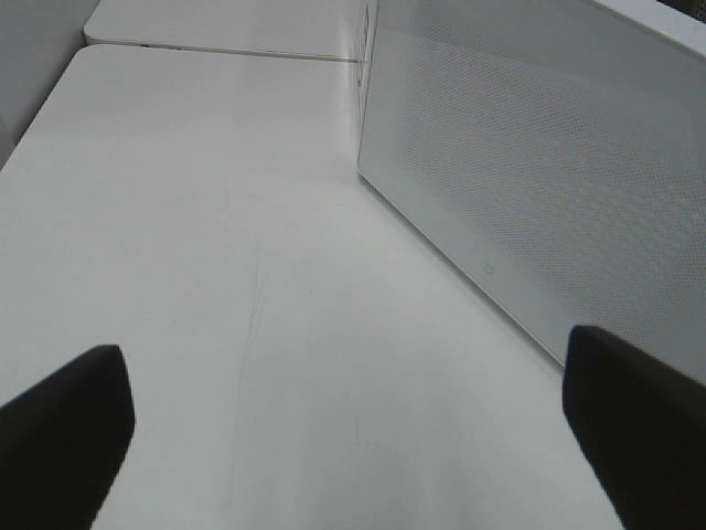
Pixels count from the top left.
Prompt: Find the depth of the table at 222,221. Report lengths in cm.
Response: Approx. 51.1 cm.

Prompt: Is the point at 42,321 nearer the camera than the point at 622,419, or is it the reverse?
Response: The point at 622,419.

Prompt: I want to know how far the point at 492,219 is from the camera. Report lengths in cm.
Response: Approx. 42.6 cm.

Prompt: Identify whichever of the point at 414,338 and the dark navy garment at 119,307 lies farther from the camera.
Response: Not in frame.

